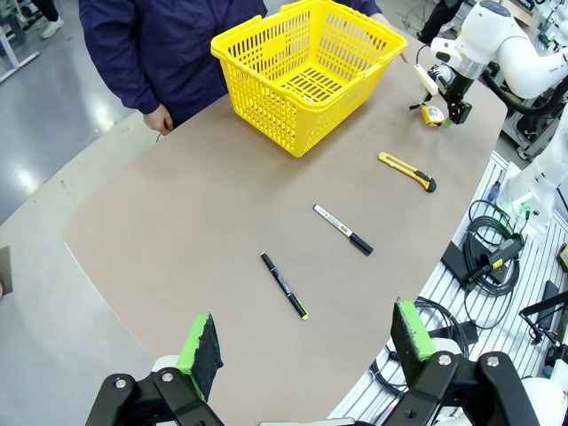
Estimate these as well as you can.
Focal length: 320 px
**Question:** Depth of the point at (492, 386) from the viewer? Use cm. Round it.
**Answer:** It's about 7 cm away.

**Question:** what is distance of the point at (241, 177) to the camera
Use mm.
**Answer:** Approximately 618 mm.

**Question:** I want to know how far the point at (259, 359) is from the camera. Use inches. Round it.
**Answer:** Maybe 19 in.

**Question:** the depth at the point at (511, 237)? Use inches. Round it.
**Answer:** Looks like 30 in.

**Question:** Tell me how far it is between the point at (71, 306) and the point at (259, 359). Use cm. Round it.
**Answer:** Approximately 126 cm.

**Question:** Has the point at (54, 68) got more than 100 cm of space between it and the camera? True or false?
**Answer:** True.

